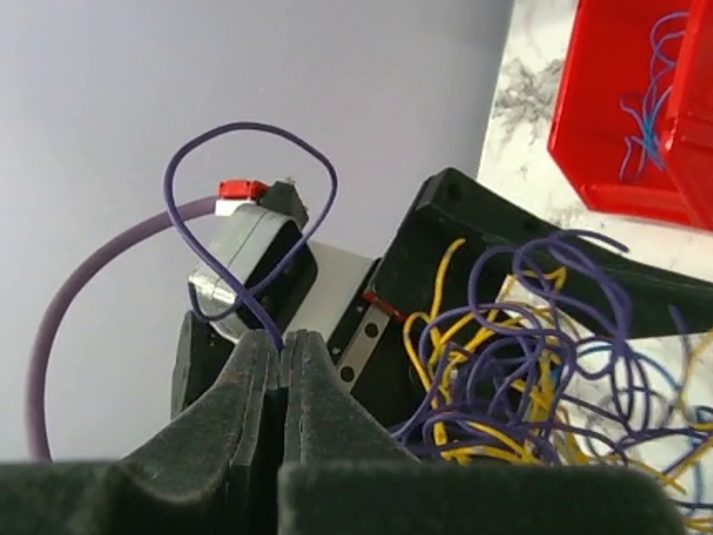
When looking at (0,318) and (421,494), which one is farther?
(0,318)

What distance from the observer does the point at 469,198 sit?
25.6 centimetres

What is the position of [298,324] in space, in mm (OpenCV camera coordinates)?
(-22, 22, 249)

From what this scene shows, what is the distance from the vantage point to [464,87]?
0.781 meters

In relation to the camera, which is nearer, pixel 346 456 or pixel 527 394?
pixel 346 456

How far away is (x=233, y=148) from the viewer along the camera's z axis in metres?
0.710

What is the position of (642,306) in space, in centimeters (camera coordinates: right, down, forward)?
(10.2, 1.4, 24.0)

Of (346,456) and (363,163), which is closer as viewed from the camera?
(346,456)

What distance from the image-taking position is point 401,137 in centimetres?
76.9

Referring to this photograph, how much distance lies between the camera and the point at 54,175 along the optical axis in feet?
2.165

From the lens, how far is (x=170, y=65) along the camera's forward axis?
0.675 m

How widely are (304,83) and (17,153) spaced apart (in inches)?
12.35

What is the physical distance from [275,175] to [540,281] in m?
0.520

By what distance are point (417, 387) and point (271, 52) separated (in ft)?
1.791

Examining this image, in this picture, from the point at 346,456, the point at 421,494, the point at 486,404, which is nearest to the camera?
the point at 421,494

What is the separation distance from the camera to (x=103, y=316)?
27.42 inches

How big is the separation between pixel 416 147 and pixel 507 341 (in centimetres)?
53.9

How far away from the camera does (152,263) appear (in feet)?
2.306

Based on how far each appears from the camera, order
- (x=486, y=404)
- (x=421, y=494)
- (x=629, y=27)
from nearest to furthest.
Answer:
1. (x=421, y=494)
2. (x=486, y=404)
3. (x=629, y=27)

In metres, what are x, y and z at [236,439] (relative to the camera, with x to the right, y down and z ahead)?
(-0.015, 0.022, 0.082)

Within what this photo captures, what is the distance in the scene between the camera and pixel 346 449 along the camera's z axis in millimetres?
79

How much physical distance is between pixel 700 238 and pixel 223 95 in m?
0.480

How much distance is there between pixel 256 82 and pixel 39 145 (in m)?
0.238
